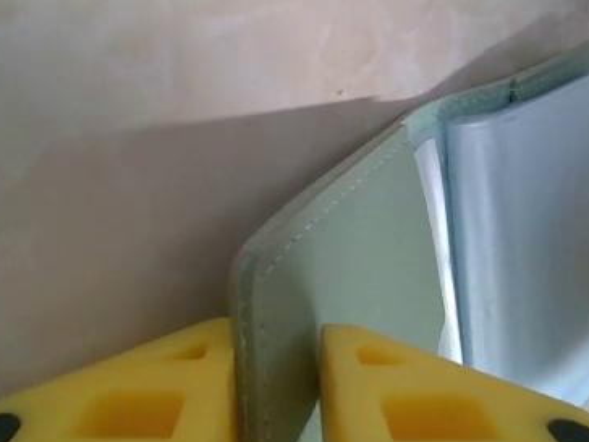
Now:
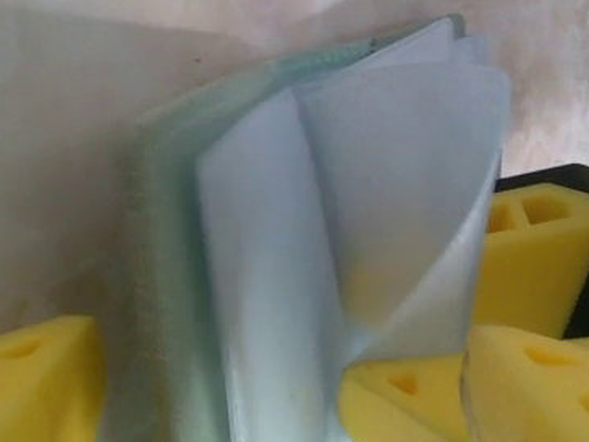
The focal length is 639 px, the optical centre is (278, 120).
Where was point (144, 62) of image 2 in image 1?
[290, 95]
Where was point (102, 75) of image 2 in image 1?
[250, 110]
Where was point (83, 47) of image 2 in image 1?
[234, 81]
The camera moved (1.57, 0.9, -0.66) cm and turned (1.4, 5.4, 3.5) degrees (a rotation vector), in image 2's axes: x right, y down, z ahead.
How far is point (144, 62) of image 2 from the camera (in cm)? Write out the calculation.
In image 1: (290, 95)
Lens distortion: small
With the camera's turn undone = (290, 95) rotated by (-1.4, -5.4, -3.5) degrees = (229, 112)
Disparity in x = 229 - 144 = 85 px
Pixels from centre = 229 - 278 = -49 px
Depth = (focal length * move right - pixels from centre * move ahead) / disparity = (639 * 1.57 - (-49) * (-0.66)) / 85 = (1003.23 - 32.34) / 85 = 970.89 / 85 = 11.4 cm
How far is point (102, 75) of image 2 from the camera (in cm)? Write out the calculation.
In image 1: (250, 110)
Lens distortion: small
With the camera's turn undone = (250, 110) rotated by (-1.4, -5.4, -3.5) degrees = (189, 129)
Disparity in x = 189 - 102 = 87 px
Pixels from centre = 189 - 278 = -89 px
Depth = (focal length * move right - pixels from centre * move ahead) / disparity = (639 * 1.57 - (-89) * (-0.66)) / 87 = (1003.23 - 58.74) / 87 = 944.49 / 87 = 10.9 cm
